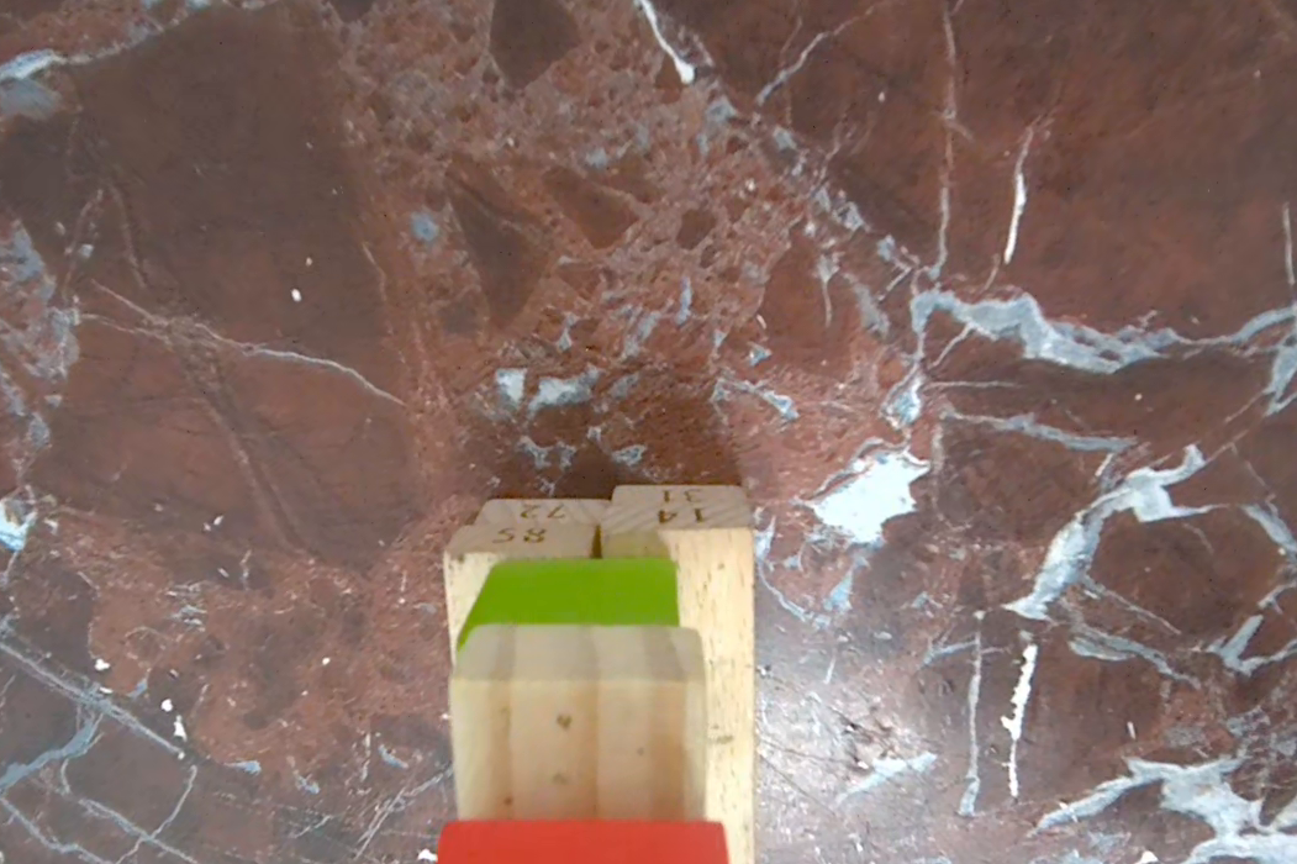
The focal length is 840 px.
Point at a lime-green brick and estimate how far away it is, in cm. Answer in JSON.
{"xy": [604, 593], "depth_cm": 12.0}
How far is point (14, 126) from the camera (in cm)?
14.9
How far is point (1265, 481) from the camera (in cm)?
15.6
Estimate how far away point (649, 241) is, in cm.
14.9
